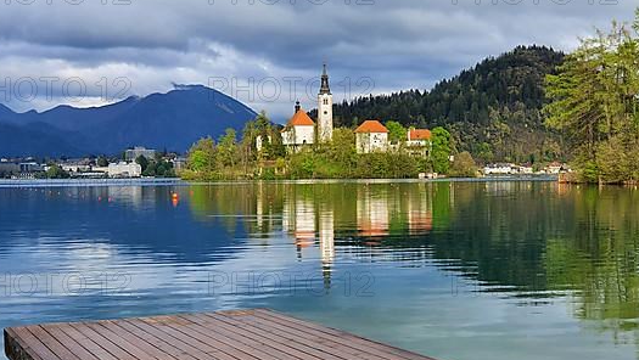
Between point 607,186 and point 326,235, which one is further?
point 607,186

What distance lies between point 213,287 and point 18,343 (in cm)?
660

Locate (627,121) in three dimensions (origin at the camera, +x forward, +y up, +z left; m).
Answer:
(76.55, 5.57, -29.07)

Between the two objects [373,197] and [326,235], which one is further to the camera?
[373,197]

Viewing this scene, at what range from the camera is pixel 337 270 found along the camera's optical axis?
1852 cm

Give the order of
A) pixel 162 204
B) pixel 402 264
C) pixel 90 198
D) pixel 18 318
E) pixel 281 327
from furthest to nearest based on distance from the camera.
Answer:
pixel 90 198
pixel 162 204
pixel 402 264
pixel 18 318
pixel 281 327

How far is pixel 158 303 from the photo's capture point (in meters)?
14.4

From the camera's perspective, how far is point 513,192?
2767 inches

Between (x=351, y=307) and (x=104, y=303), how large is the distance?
14.7ft

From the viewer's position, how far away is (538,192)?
223 feet

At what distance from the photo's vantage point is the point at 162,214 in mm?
43203

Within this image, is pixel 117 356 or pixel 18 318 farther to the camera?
pixel 18 318

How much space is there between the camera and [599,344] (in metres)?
10.7

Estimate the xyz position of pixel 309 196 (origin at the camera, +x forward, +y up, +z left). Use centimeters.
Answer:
(6457, -130, 77)

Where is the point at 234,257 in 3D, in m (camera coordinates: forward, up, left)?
(21.55, -2.05, 2.25)

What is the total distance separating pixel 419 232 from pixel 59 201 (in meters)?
45.7

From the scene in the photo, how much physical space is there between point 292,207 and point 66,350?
38371 millimetres

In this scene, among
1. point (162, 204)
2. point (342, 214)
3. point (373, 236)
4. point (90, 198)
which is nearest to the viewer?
point (373, 236)

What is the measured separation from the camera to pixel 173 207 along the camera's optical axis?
51.1m

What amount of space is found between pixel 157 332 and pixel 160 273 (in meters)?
8.99

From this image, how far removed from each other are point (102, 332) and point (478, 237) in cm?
1764

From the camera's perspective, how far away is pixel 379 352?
27.7 ft

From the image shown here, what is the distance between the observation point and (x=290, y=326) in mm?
10124
